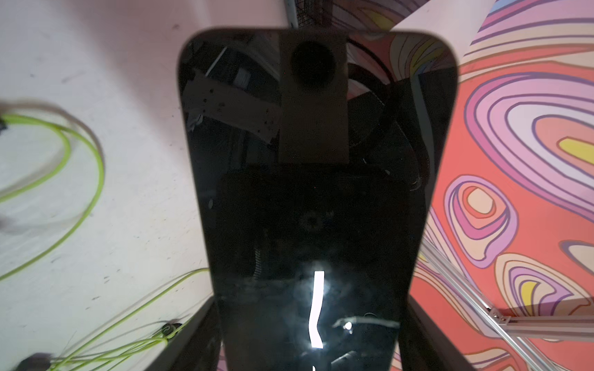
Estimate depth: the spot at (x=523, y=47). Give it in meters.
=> ~0.304 m.
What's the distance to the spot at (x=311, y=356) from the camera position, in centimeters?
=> ~9.4 cm.
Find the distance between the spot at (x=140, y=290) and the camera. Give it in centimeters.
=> ~18.8 cm.
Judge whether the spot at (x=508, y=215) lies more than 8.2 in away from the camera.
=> Yep.
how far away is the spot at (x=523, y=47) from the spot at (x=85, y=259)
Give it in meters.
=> ~0.512 m.
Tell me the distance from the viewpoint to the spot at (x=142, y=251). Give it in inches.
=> ~6.2 in.
